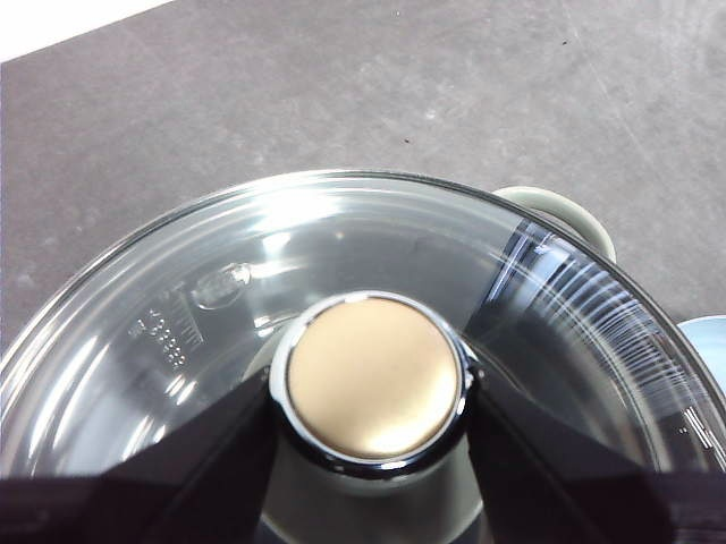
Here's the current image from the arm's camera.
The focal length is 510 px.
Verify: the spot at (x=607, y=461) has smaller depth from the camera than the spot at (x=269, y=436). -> yes
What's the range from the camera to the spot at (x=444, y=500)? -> ~11.3 cm
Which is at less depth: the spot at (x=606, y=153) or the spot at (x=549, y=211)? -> the spot at (x=549, y=211)
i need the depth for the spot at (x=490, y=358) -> ~22.1 cm
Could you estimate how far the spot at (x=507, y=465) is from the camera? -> ~9.5 cm
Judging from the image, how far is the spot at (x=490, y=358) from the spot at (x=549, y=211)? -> ~8.4 cm
